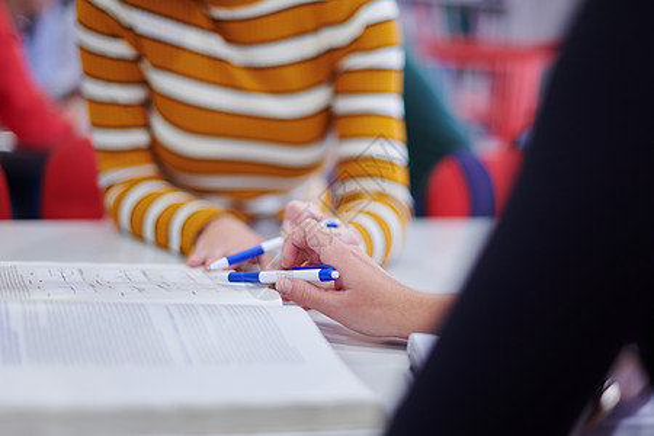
viewer distance to the blue and white pen at x=257, y=250: 1.02 m
measured depth of the surface at x=560, y=324: 0.64 m
the surface at x=564, y=374 distance from viewpoint: 0.64 m
distant one of the surface at x=359, y=18, the surface at x=608, y=320: The surface at x=359, y=18
